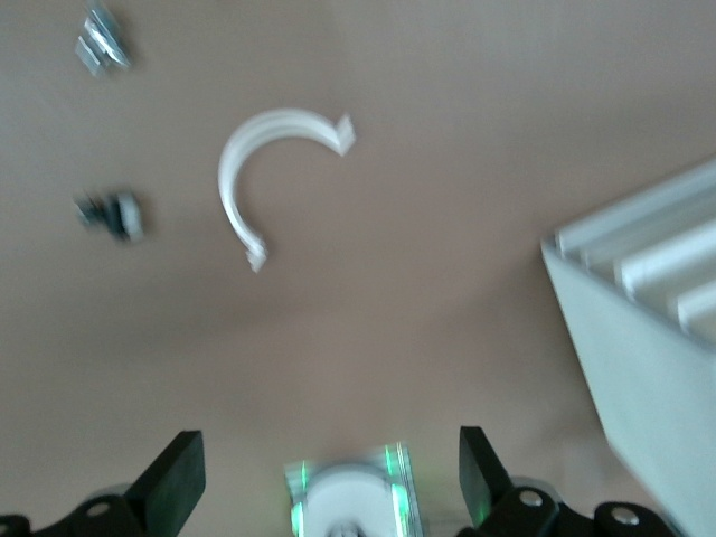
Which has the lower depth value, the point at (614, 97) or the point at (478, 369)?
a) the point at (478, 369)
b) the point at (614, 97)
b
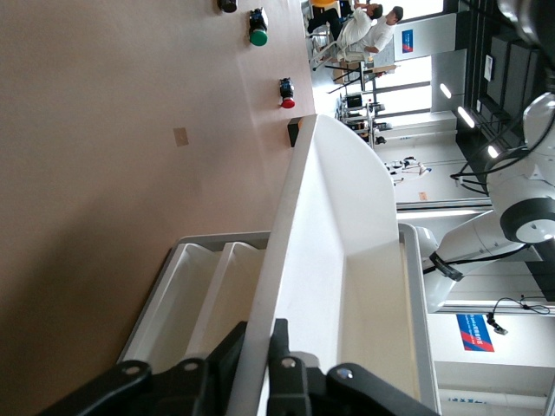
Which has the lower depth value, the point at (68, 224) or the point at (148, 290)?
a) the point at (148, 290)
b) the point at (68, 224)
b
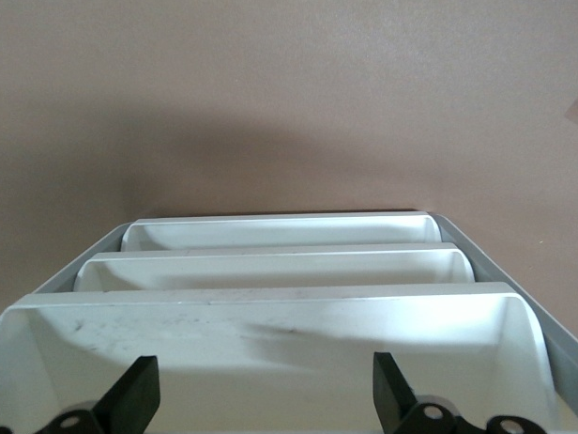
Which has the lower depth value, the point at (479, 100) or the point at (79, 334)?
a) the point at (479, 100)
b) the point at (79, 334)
b
